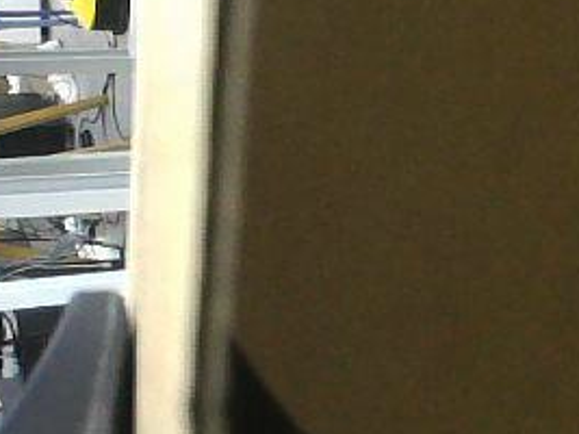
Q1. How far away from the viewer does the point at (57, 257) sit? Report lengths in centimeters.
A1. 351.8 cm.

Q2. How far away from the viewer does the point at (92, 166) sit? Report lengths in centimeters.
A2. 239.3 cm.

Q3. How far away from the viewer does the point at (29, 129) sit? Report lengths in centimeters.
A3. 364.2 cm.

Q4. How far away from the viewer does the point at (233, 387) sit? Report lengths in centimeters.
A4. 9.3 cm.

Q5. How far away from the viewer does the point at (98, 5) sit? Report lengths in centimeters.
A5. 355.6 cm.

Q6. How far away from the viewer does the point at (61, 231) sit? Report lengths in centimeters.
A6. 359.3 cm.

